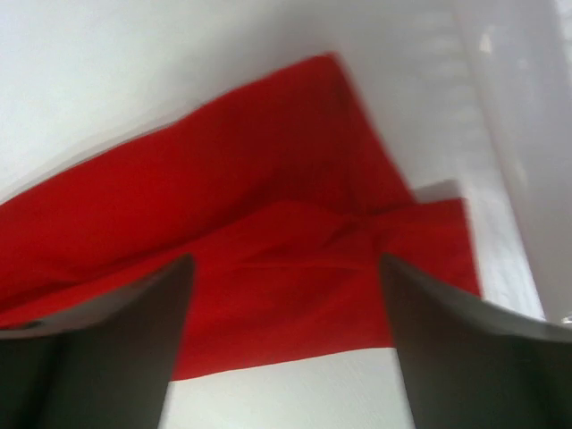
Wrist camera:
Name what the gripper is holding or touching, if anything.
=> Nothing is clearly held; its jaws are open
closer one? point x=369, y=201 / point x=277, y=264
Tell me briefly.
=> point x=369, y=201
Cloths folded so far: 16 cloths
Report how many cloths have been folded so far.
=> So far, 16 cloths have been folded.
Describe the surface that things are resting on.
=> A plain white surface
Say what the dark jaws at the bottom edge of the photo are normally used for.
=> They are normally used for gripping and picking up objects.
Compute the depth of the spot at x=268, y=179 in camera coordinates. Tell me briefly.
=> The depth is 19.8 centimetres.
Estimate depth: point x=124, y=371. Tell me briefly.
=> About 8.8 centimetres from the camera.
